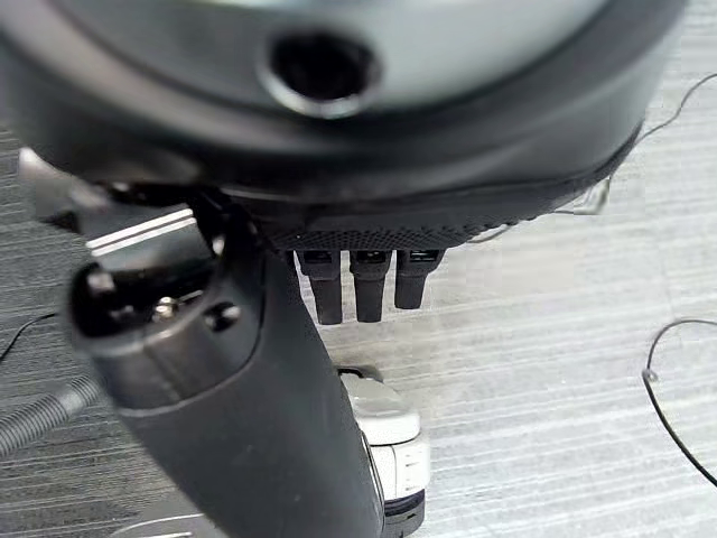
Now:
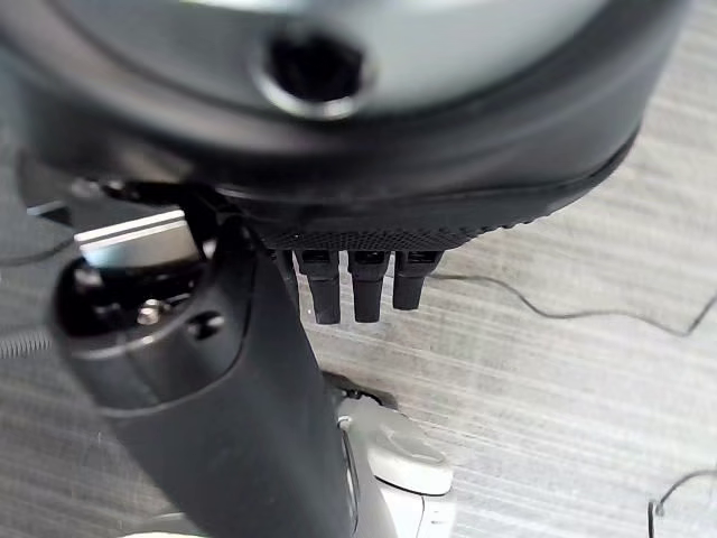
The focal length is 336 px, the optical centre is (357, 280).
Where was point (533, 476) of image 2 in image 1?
[523, 383]
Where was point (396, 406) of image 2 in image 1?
[380, 373]
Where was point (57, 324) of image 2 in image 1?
on the gripper
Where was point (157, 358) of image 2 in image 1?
on the gripper
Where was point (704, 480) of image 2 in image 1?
[671, 326]
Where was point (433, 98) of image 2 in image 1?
moved
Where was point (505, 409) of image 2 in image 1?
[475, 336]
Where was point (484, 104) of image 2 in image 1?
on the gripper
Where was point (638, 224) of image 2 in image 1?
hidden
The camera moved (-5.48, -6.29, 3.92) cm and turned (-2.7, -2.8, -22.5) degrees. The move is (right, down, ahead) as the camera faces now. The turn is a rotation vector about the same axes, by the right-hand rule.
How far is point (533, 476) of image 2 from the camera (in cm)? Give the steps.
Same point in image 1: (523, 383)
Lens distortion: small
Corrected for the turn = (523, 383) rotated by (2.7, 2.8, 22.5) degrees = (491, 427)
Shift in y = 427 - 476 = -49 px
Pixels from centre = 427 - 280 = 147 px
Depth = (focal length * move down - pixels from centre * move ahead) / shift = (336 * (-6.29) - 147 * 3.92) / (-49) = (-2113.44 - 576.24) / (-49) = -2689.68 / (-49) = 54.9 cm
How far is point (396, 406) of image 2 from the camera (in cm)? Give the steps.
Same point in image 1: (380, 373)
Lens distortion: small
Corrected for the turn = (380, 373) rotated by (2.7, 2.8, 22.5) degrees = (362, 362)
Shift in y = 362 - 406 = -44 px
Pixels from centre = 362 - 280 = 82 px
Depth = (focal length * move down - pixels from centre * move ahead) / shift = (336 * (-6.29) - 82 * 3.92) / (-44) = (-2113.44 - 321.44) / (-44) = -2434.88 / (-44) = 55.3 cm
